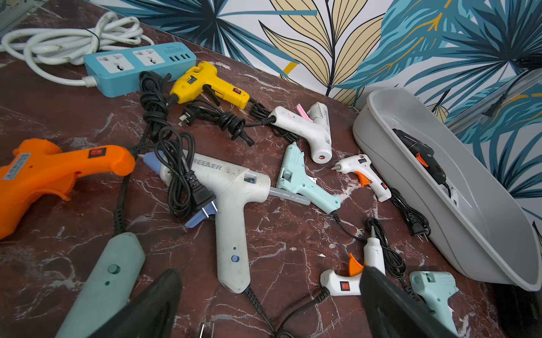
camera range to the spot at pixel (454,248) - 37.7 cm.
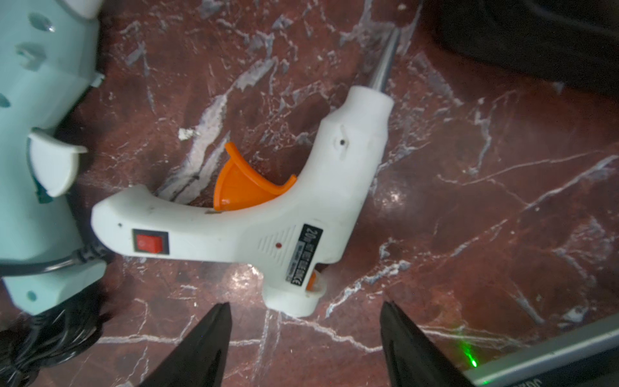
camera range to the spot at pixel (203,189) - 11.7 cm.
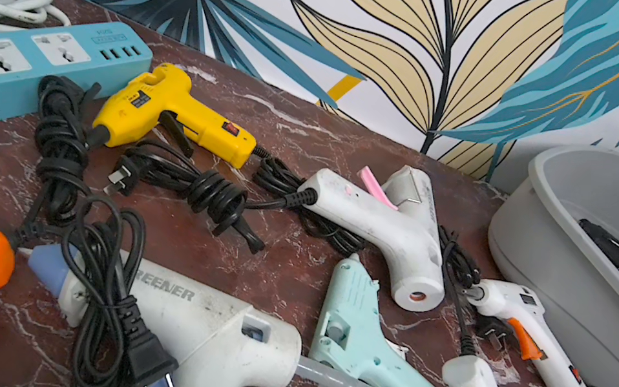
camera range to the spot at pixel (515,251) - 48.4 cm.
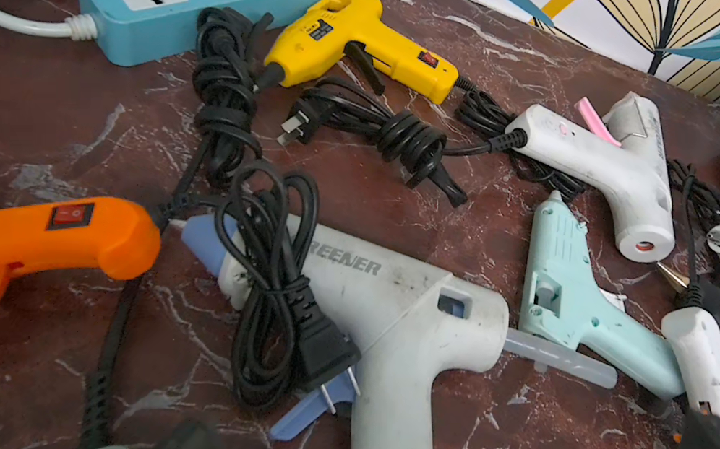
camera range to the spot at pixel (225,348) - 25.3 cm.
